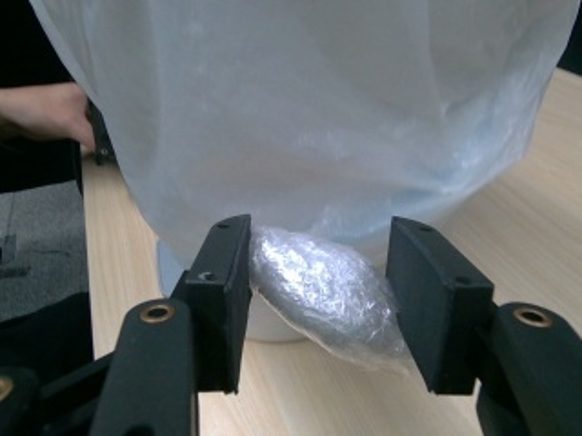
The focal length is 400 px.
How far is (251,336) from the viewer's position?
266mm

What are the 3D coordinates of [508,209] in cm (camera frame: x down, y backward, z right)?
(-0.7, -34.2, 18.6)

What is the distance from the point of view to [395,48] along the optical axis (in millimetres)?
130

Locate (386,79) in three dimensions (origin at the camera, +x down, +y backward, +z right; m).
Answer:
(-0.048, -0.136, 0.033)

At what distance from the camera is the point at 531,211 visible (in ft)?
1.109

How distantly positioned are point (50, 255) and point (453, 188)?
1.414 m

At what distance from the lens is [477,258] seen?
30.7 centimetres

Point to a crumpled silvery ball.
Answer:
[324,291]

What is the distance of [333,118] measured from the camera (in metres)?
0.140

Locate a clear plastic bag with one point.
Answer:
(306,118)

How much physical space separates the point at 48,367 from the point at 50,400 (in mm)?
363

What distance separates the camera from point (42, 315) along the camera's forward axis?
0.385 meters

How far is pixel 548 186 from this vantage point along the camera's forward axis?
0.358 meters

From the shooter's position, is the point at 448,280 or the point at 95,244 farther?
the point at 95,244

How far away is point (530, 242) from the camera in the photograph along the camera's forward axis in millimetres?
314

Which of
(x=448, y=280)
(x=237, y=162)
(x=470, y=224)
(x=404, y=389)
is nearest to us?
(x=448, y=280)

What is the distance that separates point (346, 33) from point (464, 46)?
4.7cm

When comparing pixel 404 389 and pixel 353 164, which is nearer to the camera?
pixel 353 164

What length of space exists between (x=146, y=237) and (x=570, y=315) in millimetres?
333
